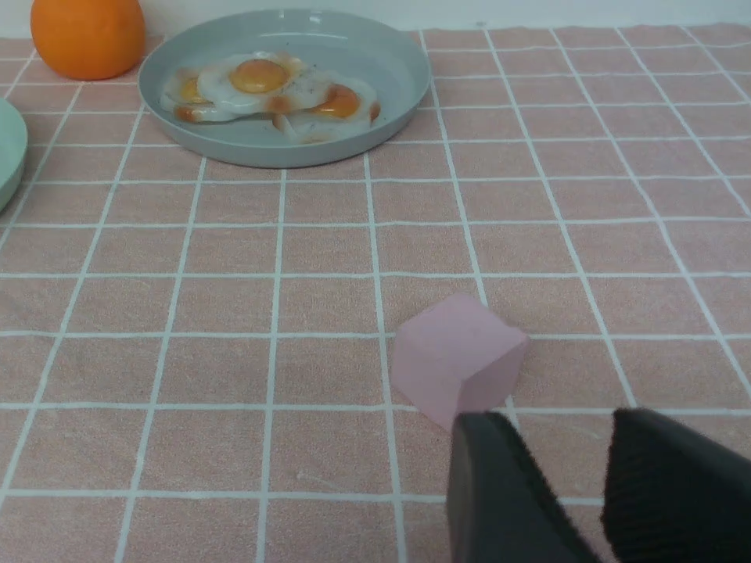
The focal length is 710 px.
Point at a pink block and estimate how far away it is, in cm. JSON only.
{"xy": [456, 360], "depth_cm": 25.7}
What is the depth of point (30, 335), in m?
0.324
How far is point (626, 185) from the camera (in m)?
0.391
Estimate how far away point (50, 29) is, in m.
0.476
